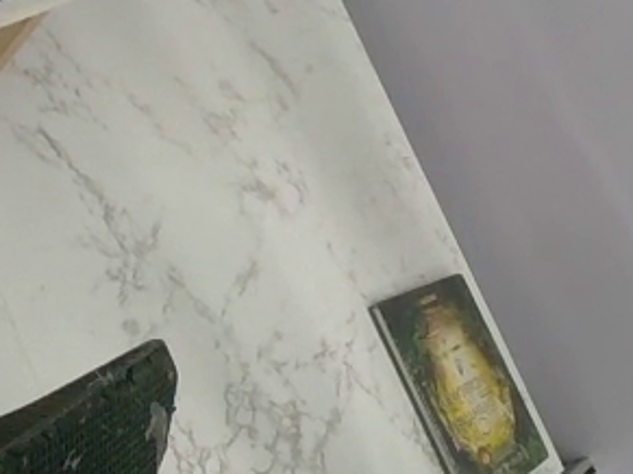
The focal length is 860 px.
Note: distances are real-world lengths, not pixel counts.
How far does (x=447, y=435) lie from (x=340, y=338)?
13.9 centimetres

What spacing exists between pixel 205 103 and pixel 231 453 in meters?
0.32

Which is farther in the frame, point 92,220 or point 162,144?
point 162,144

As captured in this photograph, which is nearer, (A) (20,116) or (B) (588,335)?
(A) (20,116)

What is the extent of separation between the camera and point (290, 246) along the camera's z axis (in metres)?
0.78

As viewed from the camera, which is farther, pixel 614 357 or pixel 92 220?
pixel 614 357

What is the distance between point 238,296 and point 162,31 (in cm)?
25.8

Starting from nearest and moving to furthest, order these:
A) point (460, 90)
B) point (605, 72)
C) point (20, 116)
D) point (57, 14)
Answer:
point (20, 116), point (57, 14), point (605, 72), point (460, 90)

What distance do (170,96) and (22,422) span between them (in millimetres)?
677

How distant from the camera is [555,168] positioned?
90.6 cm

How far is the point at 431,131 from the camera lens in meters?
1.00

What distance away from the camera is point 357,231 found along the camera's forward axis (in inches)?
33.37

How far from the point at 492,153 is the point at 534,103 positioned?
0.08m

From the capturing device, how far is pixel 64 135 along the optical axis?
675 millimetres

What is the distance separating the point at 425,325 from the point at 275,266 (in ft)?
0.57

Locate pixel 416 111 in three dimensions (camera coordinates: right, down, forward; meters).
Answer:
(0.120, -0.149, 1.010)

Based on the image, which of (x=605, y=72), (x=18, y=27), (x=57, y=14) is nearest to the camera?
(x=18, y=27)

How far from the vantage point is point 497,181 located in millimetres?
955

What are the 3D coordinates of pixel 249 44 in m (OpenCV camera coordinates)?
(-0.065, -0.192, 0.868)

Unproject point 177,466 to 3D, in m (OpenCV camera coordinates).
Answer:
(-0.095, 0.160, 0.611)

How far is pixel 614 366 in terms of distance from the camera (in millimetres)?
898

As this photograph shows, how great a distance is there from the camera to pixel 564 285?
0.92m

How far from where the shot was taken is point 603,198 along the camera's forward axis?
0.88m
